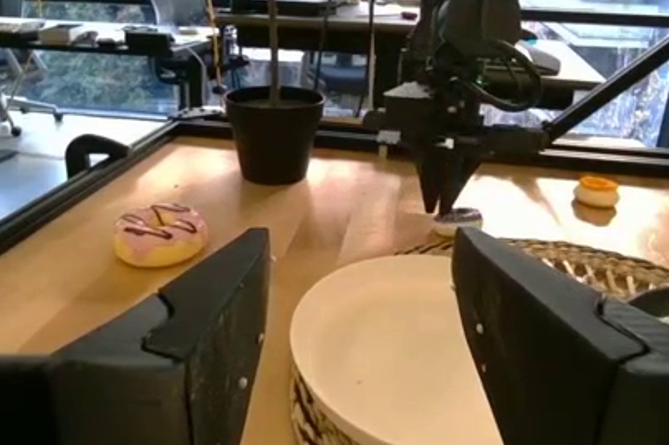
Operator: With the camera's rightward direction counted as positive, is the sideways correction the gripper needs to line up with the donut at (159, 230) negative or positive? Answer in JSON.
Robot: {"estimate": "negative"}
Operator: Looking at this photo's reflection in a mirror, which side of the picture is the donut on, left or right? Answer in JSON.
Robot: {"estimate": "right"}
